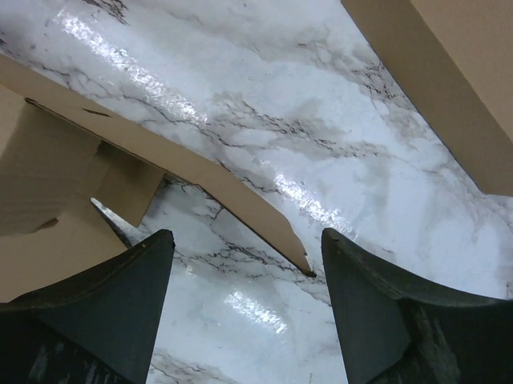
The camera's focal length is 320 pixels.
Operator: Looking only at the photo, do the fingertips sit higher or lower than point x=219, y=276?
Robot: Higher
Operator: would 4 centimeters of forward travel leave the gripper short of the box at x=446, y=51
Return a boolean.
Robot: True
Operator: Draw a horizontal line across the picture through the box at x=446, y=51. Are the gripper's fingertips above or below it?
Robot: Below
